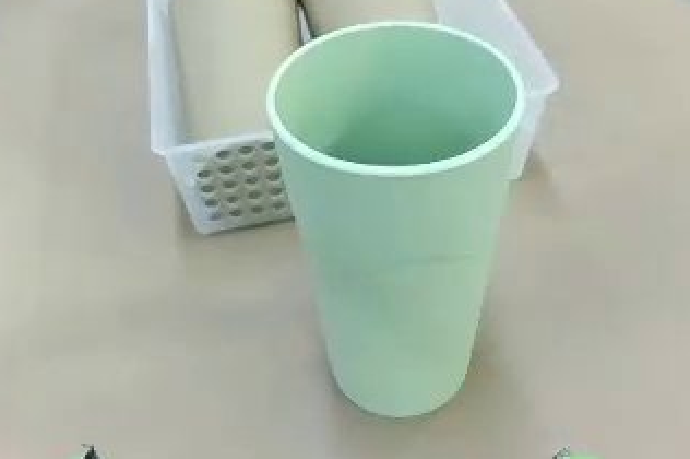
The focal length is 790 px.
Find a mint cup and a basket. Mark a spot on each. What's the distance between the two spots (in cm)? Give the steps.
Mint cup: pixel (396, 116), depth ~ 30.6 cm
Basket: pixel (225, 178), depth ~ 40.7 cm
Difference in the image plane ~ 8.1 cm
Depth difference = 40.7 - 30.6 = 10.1 cm
Straight-line distance = sqrt(difference in the image plane**2 + depth difference**2) = sqrt(8.1**2 + 10.1**2) = 12.9 cm
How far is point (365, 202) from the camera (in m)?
0.246
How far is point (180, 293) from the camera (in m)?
0.417
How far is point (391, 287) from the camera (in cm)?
27.8
